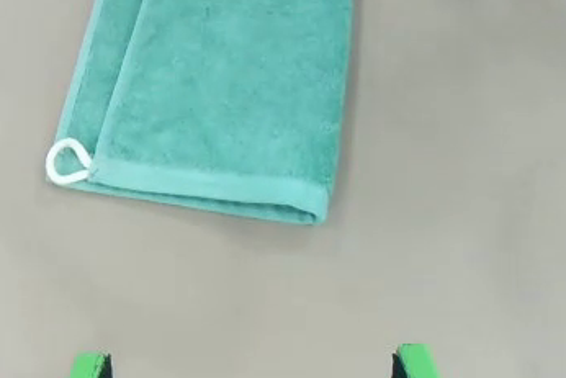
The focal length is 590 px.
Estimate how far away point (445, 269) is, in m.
0.383
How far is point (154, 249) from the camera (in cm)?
36.9
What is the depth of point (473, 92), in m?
0.425
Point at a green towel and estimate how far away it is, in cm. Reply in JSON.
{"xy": [205, 105], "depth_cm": 39.7}
